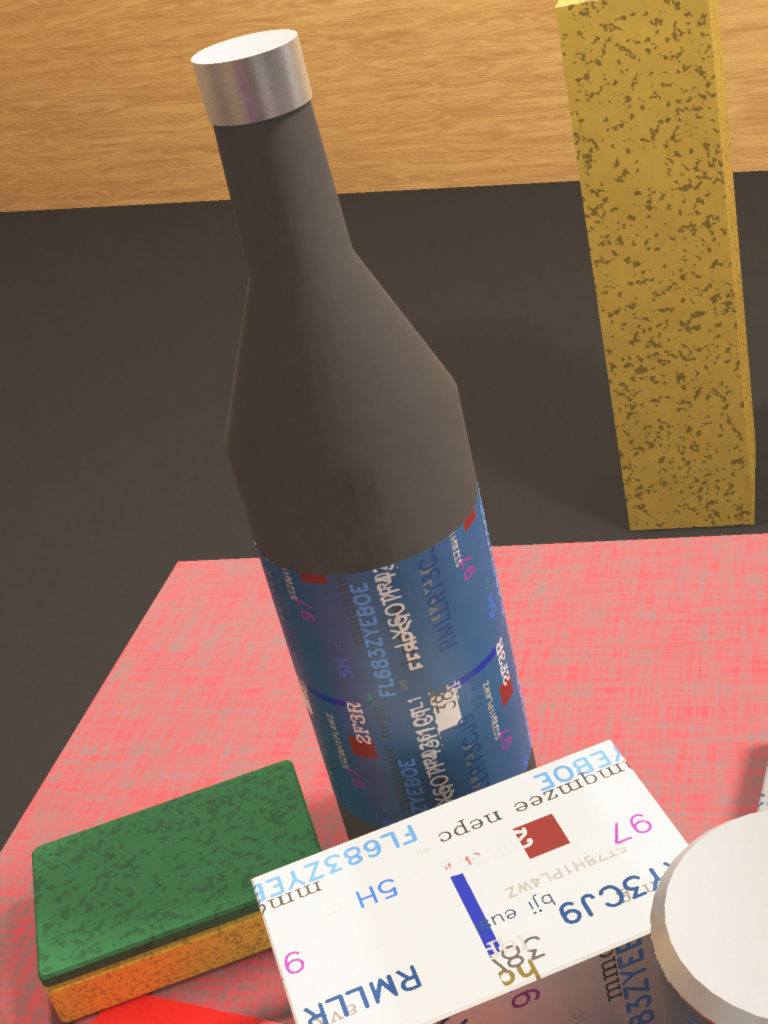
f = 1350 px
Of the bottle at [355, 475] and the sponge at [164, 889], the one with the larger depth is the sponge.
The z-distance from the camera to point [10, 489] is 277.4 cm.
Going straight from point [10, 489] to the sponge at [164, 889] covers 239.0 cm.
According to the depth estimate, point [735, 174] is 341.1 cm from the camera.
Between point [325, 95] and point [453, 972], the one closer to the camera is point [453, 972].
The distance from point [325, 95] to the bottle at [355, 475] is 361.6 cm.
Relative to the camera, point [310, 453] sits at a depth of 39.6 cm.
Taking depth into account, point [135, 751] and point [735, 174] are 312.8 cm apart.
